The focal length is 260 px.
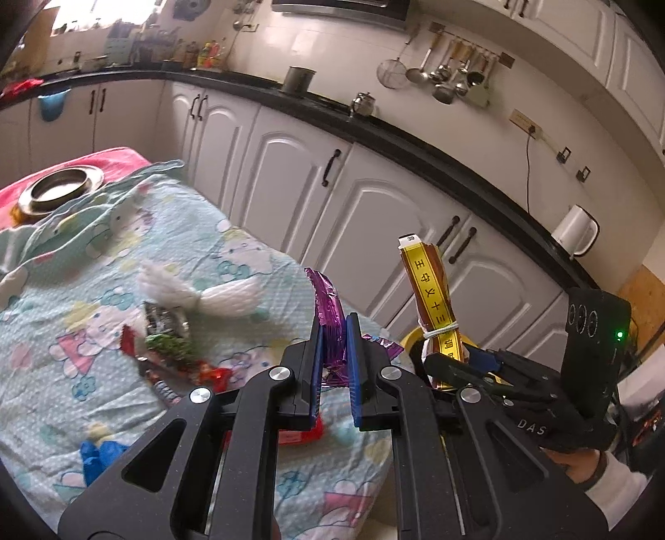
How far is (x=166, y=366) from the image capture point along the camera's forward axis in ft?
0.562

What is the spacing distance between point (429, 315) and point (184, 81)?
1.425 meters

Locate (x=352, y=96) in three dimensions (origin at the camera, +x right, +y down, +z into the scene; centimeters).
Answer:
(10.6, -87.1, 112.2)

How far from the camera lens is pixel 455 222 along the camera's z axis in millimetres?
640

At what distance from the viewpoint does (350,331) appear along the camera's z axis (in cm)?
10.7

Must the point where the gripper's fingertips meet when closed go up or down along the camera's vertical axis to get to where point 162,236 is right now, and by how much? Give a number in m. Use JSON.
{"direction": "up", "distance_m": 0.074}

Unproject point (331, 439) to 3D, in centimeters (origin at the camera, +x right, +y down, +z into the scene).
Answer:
(-0.1, 16.0, 19.5)

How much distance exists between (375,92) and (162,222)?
1.194 meters

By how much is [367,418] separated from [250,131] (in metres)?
0.995

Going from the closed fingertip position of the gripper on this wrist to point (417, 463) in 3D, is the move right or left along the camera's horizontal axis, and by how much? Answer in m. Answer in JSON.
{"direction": "right", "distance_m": 0.020}

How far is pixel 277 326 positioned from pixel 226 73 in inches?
46.32

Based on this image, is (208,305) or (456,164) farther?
(456,164)

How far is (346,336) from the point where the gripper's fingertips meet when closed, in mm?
17

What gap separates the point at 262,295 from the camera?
0.302 meters

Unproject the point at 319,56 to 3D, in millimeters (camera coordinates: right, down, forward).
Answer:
(-69, -1165, 1080)

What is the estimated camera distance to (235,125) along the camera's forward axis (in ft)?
2.809

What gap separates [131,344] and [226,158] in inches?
37.91

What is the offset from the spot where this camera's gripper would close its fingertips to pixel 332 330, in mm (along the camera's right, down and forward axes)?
(0, -4, -13)

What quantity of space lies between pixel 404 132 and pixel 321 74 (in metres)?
0.581

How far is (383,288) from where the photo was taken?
83.9 cm

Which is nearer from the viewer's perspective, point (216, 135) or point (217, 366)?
point (217, 366)

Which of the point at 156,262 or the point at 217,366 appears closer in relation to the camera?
the point at 217,366

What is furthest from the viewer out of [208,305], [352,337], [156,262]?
[156,262]

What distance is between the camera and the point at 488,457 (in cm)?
4.1

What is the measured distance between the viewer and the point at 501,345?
699mm

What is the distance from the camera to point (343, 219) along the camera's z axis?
2.648ft

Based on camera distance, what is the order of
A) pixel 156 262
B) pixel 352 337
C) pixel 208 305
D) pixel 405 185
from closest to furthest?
pixel 352 337 < pixel 208 305 < pixel 156 262 < pixel 405 185
